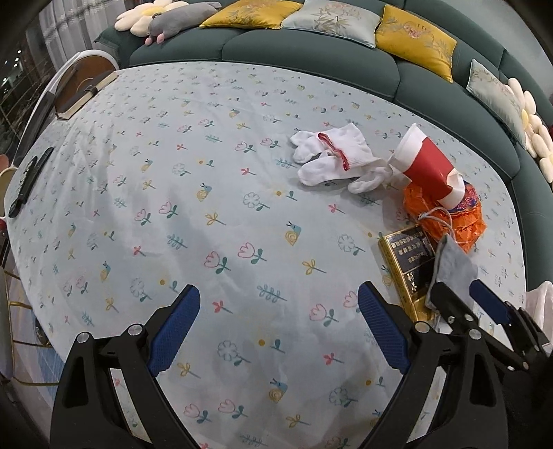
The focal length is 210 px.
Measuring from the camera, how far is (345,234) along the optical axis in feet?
0.617

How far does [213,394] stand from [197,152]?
0.804 feet

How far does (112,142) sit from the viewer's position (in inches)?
9.46

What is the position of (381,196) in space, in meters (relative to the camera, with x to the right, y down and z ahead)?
(0.113, -0.030, 0.210)

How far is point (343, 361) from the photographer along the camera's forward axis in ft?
0.452

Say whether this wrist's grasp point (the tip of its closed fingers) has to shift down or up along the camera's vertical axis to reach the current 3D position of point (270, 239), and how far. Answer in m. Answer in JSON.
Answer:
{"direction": "up", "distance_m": 0.022}

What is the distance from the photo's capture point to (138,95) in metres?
0.306

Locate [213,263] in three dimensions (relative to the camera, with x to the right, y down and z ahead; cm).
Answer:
(-5.3, 3.3, 17.1)

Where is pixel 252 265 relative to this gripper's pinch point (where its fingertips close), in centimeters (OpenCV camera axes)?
(-2.0, -0.1, 4.1)

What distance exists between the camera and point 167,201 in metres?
0.196

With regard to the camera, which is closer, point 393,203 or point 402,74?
point 393,203

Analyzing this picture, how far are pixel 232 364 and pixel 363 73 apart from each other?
0.827 metres

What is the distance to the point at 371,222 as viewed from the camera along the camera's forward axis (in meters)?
0.195

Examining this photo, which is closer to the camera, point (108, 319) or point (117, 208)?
point (108, 319)

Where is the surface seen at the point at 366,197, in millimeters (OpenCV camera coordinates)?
(94, -28, 208)

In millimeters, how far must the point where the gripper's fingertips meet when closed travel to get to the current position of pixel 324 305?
56

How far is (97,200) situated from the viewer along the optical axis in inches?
7.62

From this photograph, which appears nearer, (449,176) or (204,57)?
(449,176)

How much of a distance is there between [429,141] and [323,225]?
0.154m

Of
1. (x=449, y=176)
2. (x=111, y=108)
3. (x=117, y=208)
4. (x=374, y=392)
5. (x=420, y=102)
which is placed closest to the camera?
(x=374, y=392)

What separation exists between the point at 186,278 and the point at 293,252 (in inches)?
3.68

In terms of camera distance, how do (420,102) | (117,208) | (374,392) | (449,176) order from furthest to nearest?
(420,102), (117,208), (449,176), (374,392)

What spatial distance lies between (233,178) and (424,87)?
798 millimetres

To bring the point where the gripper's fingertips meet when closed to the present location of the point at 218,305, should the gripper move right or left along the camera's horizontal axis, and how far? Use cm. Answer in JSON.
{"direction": "left", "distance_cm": 4.6}

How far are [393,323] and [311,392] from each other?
106 millimetres

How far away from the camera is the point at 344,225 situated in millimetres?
192

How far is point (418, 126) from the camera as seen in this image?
283mm
